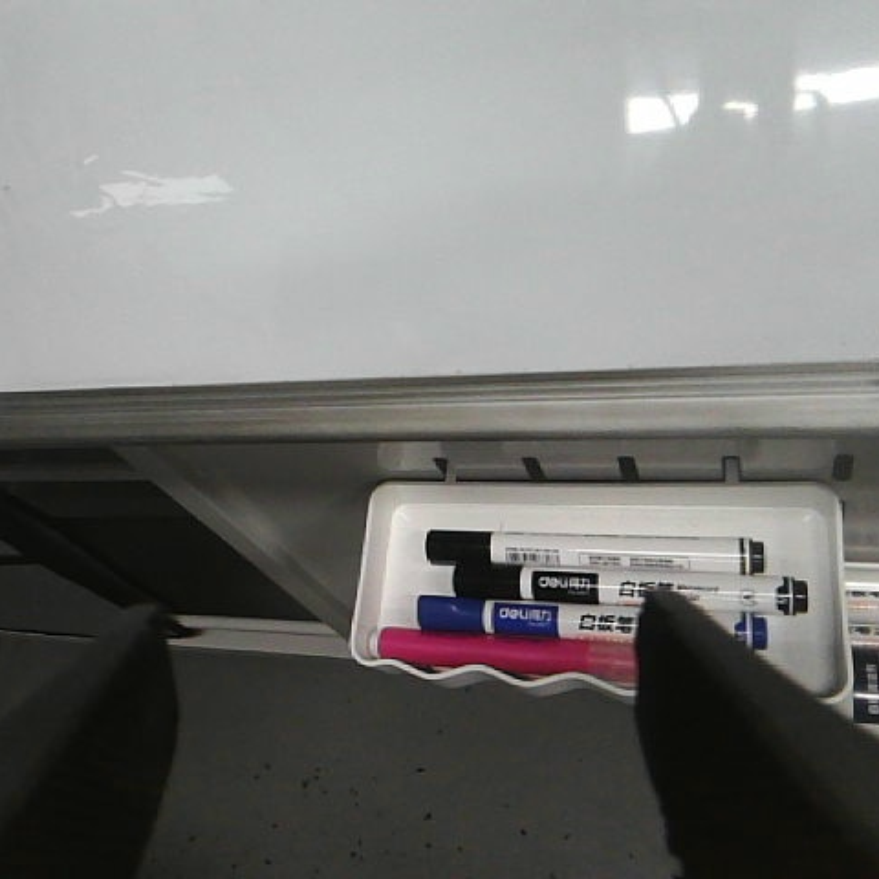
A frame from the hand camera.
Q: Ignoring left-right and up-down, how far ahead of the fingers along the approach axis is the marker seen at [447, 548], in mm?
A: About 266 millimetres
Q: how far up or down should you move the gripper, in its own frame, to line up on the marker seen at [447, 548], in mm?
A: Down 129 millimetres
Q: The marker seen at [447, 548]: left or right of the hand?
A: Right
